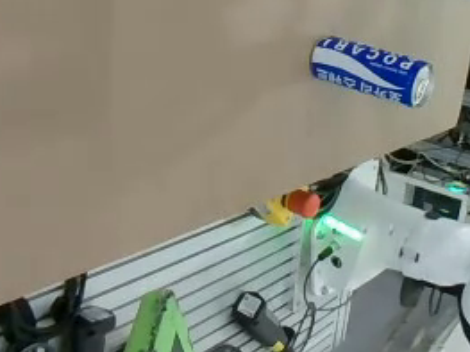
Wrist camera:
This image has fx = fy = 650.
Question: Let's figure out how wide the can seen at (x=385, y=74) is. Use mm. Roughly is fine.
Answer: 50

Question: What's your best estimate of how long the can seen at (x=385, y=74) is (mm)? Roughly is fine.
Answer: 141

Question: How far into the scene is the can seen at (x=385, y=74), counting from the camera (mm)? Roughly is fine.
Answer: 676

